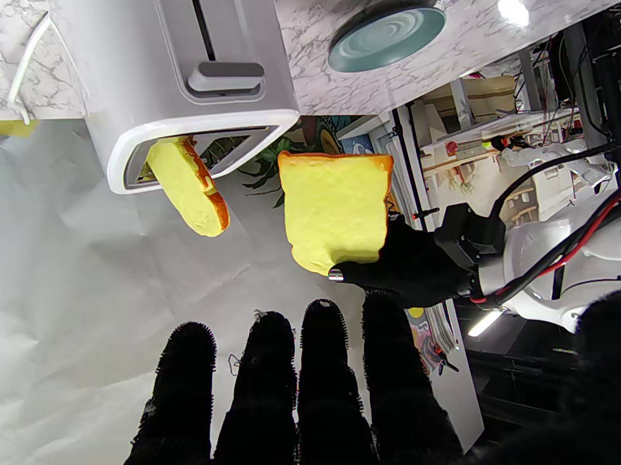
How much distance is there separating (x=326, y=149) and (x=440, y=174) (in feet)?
5.330

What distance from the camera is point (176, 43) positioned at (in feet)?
0.701

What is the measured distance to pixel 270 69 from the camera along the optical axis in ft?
0.801

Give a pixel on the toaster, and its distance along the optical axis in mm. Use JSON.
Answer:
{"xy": [189, 116], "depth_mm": 216}

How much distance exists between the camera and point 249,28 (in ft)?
0.778

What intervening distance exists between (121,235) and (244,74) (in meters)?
0.788

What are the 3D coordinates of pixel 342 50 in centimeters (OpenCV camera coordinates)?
(5.0, -27.6, 53.7)

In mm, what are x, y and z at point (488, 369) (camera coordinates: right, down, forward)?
(1805, 1390, 3462)

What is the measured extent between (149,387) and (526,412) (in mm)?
3273

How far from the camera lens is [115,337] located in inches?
31.47

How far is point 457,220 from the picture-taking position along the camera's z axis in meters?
0.282

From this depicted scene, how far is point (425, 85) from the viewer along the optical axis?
89.8 cm

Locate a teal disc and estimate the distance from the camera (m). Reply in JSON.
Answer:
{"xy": [388, 38], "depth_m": 0.551}

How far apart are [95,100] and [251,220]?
78.2cm

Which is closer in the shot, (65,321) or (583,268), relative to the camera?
(583,268)

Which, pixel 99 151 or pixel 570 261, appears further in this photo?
pixel 99 151

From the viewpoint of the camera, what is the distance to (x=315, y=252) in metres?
0.385

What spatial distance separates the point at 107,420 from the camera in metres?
0.740

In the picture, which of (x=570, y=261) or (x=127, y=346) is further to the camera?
(x=127, y=346)
